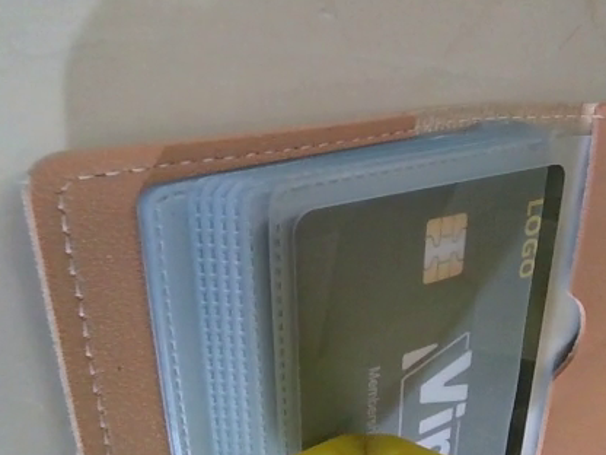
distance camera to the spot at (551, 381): 0.128 m
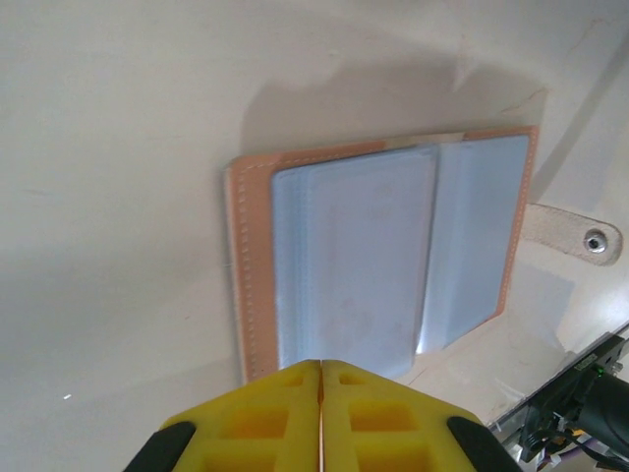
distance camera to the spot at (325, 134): 0.120 m
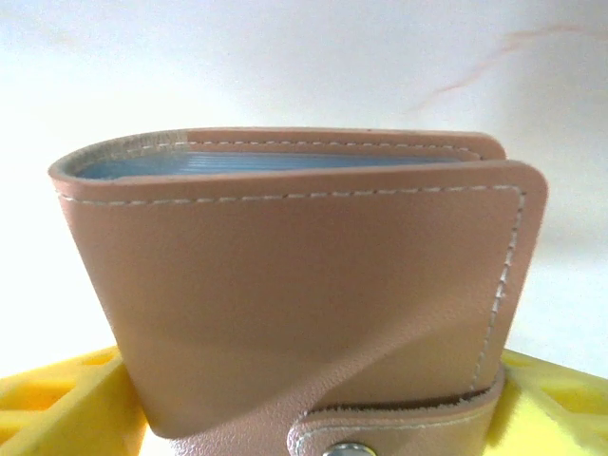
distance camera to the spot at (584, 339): 0.121 m
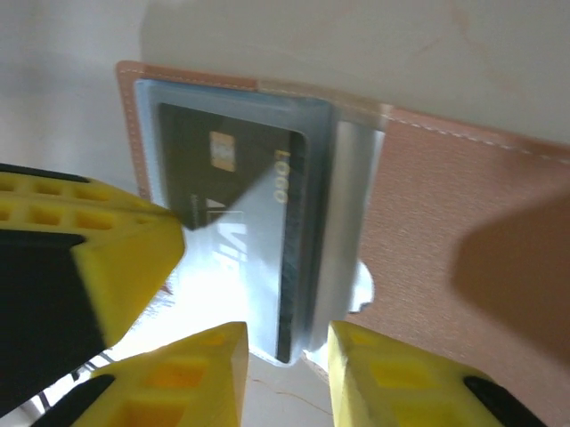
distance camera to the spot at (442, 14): 0.075 m
